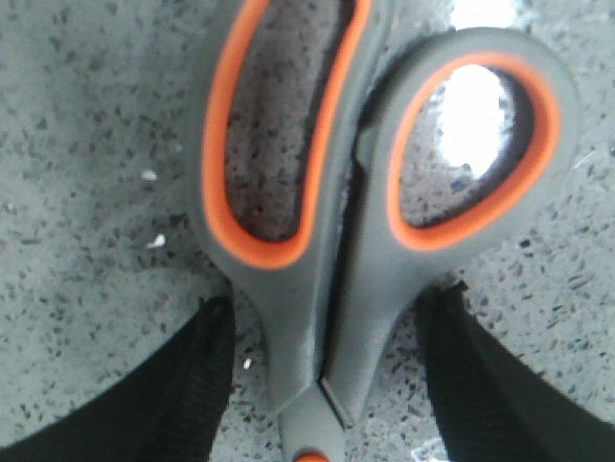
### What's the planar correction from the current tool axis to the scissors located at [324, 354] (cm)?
0.2 cm to the left; 0.9 cm down

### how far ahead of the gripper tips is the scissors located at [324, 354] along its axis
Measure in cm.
0.6 cm

